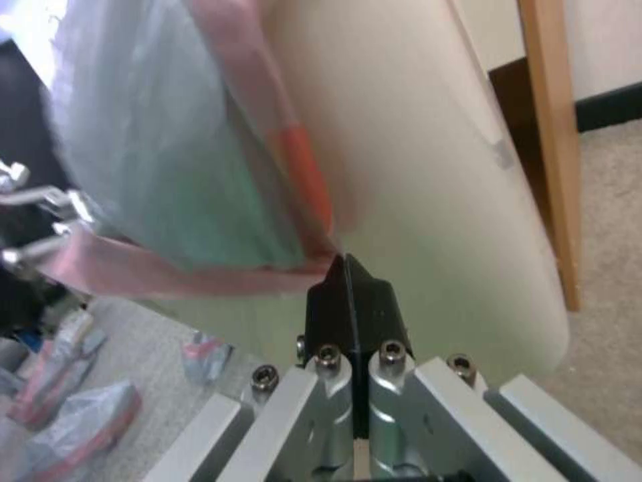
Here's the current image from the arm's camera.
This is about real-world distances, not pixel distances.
Distance of point 136,436 relative to point 112,409?
Answer: About 8.9 centimeters.
Distance of point 594,327 relative to point 558,196?
Answer: About 14.0 centimeters.
Distance of point 227,372 relative to point 586,27?
Answer: About 87.4 centimeters.
Point 586,27 is less than 30 centimeters from camera, true? Write 1 for yes and 0 for no.
Answer: 0
Distance of point 613,293 from camera < 90 centimeters? Write 1 for yes and 0 for no.
Answer: 1
